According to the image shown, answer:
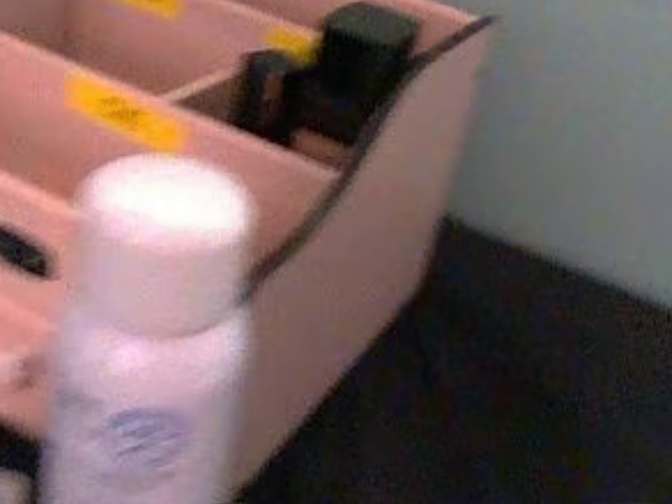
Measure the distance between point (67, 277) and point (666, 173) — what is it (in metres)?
0.312

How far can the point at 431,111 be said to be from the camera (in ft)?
1.111

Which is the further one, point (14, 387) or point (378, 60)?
point (14, 387)

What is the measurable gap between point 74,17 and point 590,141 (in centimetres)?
26.1

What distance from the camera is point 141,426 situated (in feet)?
0.651

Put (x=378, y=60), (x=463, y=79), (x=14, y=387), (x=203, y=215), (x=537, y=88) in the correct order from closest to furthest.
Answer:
(x=203, y=215)
(x=378, y=60)
(x=14, y=387)
(x=463, y=79)
(x=537, y=88)

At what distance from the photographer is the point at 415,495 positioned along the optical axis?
32.7cm

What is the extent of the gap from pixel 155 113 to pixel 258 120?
1.42 inches

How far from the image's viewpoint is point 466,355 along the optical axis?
0.402 metres

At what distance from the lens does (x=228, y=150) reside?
309mm

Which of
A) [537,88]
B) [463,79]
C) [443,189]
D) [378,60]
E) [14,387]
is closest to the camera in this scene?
[378,60]

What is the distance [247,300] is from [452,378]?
16.1 cm

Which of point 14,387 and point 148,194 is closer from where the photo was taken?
point 148,194

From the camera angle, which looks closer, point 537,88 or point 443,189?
point 443,189

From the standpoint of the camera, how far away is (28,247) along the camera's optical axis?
289 millimetres

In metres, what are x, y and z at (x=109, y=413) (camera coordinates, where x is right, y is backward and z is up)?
(-0.048, -0.197, -0.035)

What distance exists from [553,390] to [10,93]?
0.829ft

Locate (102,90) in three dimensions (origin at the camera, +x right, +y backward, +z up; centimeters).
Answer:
(-8.2, -32.4, 5.7)

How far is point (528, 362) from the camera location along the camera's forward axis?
406 millimetres

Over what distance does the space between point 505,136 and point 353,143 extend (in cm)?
20.0

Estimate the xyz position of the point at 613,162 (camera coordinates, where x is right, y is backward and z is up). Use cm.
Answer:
(14.7, -47.0, 4.7)

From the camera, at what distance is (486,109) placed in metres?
0.489

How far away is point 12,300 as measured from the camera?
0.303 m
